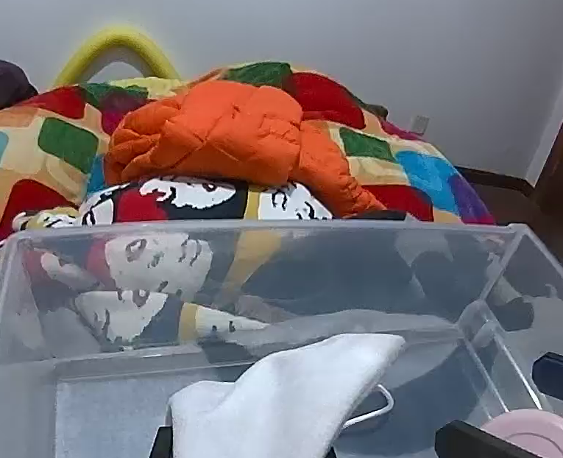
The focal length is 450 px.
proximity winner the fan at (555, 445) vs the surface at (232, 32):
fan at (555, 445)
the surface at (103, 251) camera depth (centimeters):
16
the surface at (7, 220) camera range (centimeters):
53
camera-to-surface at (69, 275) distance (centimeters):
16
